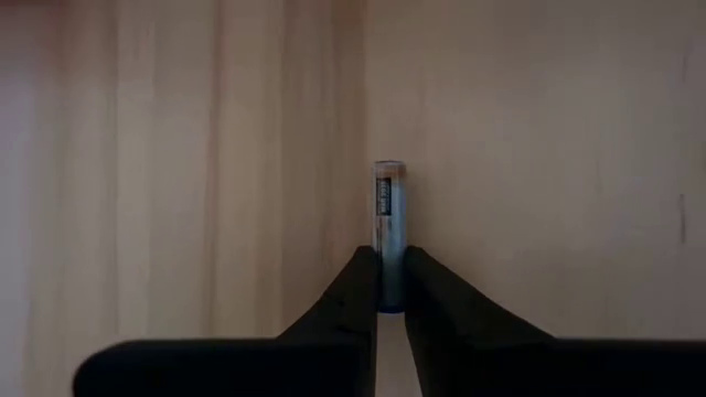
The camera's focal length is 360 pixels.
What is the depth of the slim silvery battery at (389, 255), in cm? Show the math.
Actual size ≈ 4.0 cm
Edge pixels: (389, 161), (389, 312)
Size in the image = 312 - 161 = 151 px
Depth = focal length × actual size / size in the image = 360 × 4.0 / 151 = 9.5 cm
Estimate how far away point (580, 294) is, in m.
0.098
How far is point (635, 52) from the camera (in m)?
0.101
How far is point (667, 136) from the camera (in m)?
0.099
